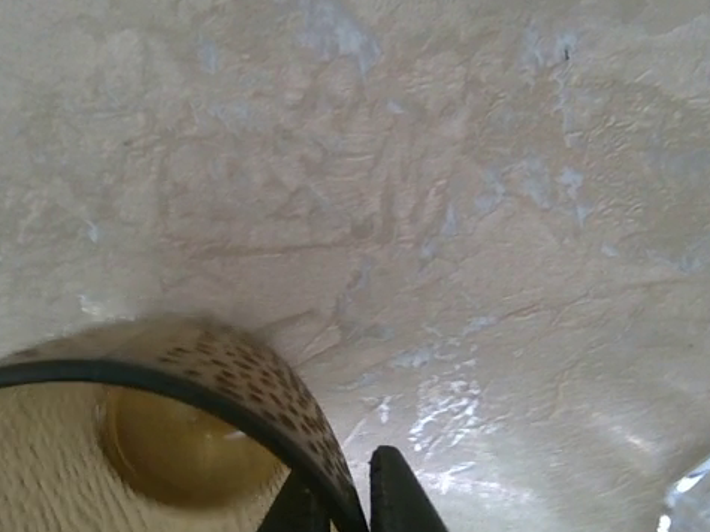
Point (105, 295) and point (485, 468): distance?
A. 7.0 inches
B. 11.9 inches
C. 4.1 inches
C

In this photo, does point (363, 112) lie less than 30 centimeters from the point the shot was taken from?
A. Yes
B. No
A

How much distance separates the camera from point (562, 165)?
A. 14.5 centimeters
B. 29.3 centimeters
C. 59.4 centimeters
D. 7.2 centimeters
A

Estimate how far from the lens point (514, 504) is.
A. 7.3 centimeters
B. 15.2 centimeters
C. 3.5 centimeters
B

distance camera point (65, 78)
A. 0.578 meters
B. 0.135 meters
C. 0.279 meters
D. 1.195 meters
B

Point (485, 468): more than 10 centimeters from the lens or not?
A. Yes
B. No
A

